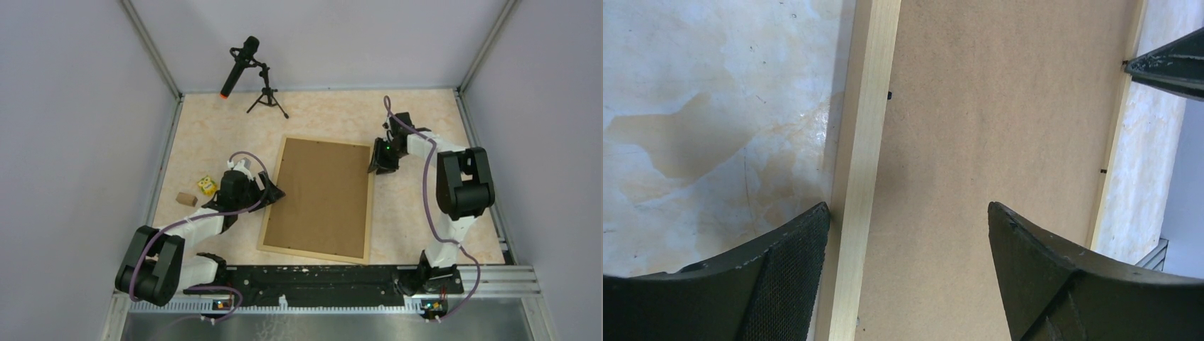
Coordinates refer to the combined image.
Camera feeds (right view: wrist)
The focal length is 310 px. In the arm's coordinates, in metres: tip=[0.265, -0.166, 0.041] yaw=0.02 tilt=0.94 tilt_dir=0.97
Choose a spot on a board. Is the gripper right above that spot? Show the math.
Board: at (1000, 128)
Where the gripper would land: (882, 201)
Gap right in the image ≈ 0.099 m
Gap up in the image ≈ 0.039 m
Image right, in the arm's axes = (cos(yaw), sin(yaw)) = (cos(0.02), sin(0.02)) = (1.000, 0.020)
Image up, in the arm's axes = (-sin(yaw), cos(yaw)) = (-0.020, 1.000)
Move = gap right × image right + gap up × image up = 0.099 × (1.000, 0.020) + 0.039 × (-0.020, 1.000) = (0.098, 0.041) m
Goal = tip + move = (0.265, -0.166) + (0.098, 0.041) = (0.363, -0.125) m
Length of the move = √(0.098² + 0.041²) = 0.106 m
Lined up (within 0.02 m)? 0.106 ≥ 0.02, so no
